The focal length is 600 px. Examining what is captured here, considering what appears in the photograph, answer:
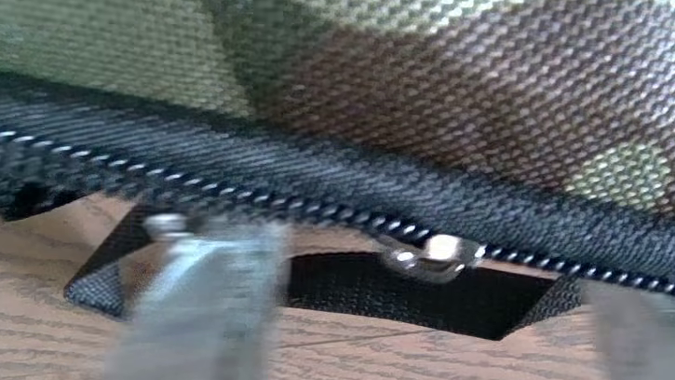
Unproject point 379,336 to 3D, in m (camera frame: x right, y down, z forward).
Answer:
(0.018, 0.064, 0.260)

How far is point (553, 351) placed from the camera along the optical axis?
0.248 meters

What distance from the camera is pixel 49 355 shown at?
0.969 feet

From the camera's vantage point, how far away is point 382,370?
0.266 metres

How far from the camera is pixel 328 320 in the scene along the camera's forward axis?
0.856 feet

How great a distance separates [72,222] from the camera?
265 mm

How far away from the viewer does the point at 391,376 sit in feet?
0.873

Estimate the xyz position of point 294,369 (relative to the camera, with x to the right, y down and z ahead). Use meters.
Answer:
(-0.019, 0.081, 0.274)

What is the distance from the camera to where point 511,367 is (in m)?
0.254

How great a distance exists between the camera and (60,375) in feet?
0.978

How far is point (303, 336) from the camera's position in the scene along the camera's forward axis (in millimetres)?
266

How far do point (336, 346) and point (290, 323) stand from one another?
0.023 meters

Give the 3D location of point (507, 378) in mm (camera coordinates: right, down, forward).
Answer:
(74, 82, 256)
